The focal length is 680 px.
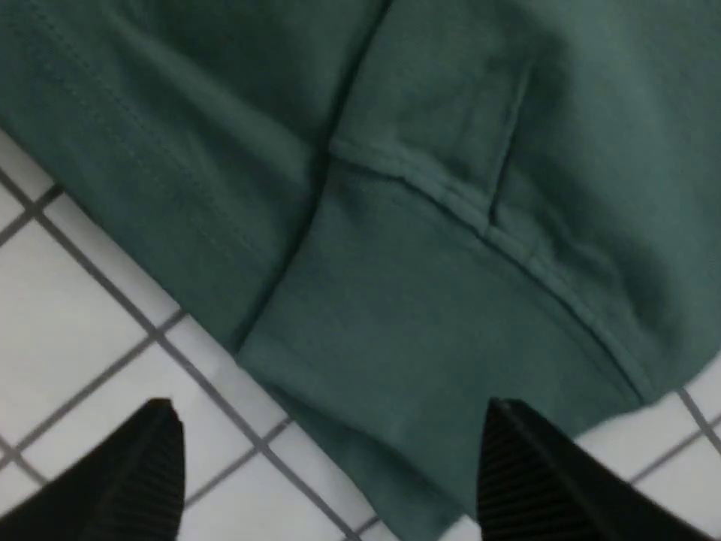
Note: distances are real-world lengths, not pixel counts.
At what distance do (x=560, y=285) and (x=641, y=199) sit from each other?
0.028 m

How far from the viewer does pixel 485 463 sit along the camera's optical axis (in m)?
0.116

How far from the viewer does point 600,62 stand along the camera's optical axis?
6.28 inches

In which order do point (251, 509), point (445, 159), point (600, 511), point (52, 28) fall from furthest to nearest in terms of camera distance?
1. point (251, 509)
2. point (445, 159)
3. point (52, 28)
4. point (600, 511)

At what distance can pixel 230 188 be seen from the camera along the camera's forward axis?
0.156 metres

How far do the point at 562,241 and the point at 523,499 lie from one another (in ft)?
0.269

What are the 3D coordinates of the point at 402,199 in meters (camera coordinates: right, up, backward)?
(0.010, 0.017, -0.161)

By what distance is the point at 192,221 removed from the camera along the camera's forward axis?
156 mm

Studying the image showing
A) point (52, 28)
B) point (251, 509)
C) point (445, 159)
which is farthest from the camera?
point (251, 509)

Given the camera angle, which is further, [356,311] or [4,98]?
[356,311]

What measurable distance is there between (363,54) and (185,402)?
0.095 meters

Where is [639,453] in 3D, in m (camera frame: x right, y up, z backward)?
(0.078, -0.051, -0.195)

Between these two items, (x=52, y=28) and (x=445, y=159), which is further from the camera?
(x=445, y=159)

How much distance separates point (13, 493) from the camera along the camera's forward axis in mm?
170

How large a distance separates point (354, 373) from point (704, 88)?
108 millimetres

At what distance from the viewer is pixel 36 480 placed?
170 millimetres

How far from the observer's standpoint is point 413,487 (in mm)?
183

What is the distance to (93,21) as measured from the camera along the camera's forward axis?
5.51 inches

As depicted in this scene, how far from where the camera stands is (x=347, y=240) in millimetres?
162

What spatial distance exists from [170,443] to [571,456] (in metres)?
0.058

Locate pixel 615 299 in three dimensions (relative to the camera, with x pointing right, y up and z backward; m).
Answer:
(0.064, -0.007, -0.174)

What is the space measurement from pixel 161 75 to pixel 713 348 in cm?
15.2
